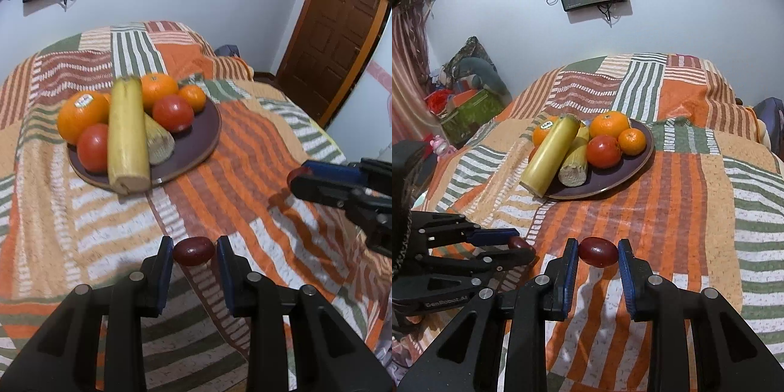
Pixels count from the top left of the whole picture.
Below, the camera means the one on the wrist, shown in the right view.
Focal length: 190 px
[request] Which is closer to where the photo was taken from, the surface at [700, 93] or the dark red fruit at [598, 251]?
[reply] the dark red fruit at [598, 251]
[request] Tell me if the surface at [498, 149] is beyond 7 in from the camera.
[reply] yes
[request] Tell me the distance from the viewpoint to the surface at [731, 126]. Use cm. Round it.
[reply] approx. 28 cm
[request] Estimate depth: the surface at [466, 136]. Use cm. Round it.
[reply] approx. 127 cm
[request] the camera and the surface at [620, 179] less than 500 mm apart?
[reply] yes
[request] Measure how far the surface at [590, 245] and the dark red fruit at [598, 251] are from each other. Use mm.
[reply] approx. 8 mm
